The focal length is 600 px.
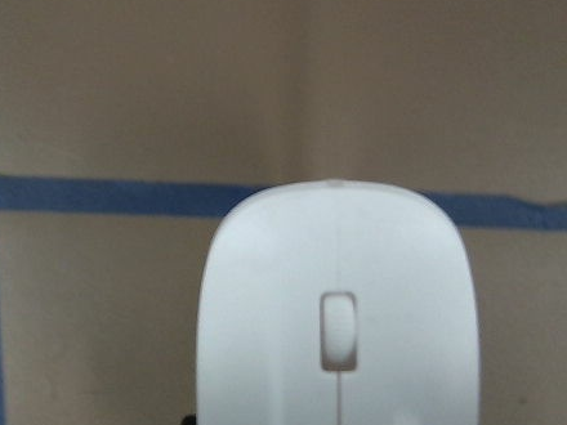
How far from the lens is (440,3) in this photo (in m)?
0.17

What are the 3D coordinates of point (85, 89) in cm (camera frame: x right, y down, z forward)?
(-5.6, -3.5, 17.1)

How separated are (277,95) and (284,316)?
2.87 inches

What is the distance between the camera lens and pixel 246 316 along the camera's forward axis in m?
0.13

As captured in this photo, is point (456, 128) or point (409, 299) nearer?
point (409, 299)

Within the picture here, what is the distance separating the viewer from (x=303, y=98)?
0.17 meters

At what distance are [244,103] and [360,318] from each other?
7.7 cm

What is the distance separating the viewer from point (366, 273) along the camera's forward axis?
0.12 m

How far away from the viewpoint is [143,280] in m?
0.18

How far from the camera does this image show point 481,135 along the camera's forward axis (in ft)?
0.58

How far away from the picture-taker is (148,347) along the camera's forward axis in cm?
18.5

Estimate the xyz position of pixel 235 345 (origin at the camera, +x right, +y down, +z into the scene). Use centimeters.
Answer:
(-1.0, 2.8, 12.6)

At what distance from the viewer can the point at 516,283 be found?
0.608ft

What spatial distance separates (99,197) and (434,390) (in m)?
0.11

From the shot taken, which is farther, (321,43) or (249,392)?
(321,43)

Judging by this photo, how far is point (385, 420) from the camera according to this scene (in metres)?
0.12

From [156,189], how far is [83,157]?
23 millimetres

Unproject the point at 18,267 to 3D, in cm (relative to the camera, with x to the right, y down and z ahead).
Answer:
(-8.0, 1.6, 18.0)

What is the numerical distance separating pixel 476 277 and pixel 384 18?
0.08 metres

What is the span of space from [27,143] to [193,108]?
0.161ft
